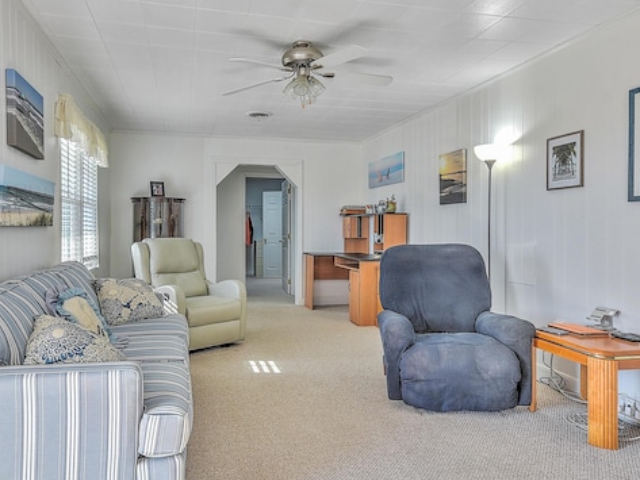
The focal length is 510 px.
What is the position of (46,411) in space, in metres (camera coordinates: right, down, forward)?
(-0.89, 0.56, 1.62)

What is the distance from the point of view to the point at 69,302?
2.51 metres

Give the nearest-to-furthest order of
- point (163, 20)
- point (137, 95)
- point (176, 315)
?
point (163, 20)
point (176, 315)
point (137, 95)

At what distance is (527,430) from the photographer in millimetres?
2889

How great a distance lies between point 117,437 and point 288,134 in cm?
561

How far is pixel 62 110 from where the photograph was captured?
3.63 metres

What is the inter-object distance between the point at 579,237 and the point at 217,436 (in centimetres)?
263

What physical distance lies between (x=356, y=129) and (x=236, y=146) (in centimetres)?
170

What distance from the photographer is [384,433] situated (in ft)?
9.17

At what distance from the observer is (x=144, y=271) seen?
4.66 meters

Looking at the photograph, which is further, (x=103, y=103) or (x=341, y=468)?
(x=103, y=103)

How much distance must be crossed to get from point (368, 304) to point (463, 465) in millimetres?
3439

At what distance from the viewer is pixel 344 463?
2422mm

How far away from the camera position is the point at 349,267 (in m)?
6.25

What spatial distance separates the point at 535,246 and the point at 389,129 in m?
3.05

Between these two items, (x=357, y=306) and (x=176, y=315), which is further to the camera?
(x=357, y=306)

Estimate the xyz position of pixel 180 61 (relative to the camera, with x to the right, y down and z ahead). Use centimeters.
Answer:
(-107, -137, 387)

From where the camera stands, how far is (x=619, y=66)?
3.20 meters

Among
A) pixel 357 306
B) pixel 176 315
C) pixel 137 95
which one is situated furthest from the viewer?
pixel 357 306

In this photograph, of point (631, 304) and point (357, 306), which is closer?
point (631, 304)

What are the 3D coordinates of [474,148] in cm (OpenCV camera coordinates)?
(140, -84, 475)

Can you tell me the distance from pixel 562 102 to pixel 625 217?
986 millimetres

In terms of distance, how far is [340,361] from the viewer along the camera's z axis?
427 centimetres
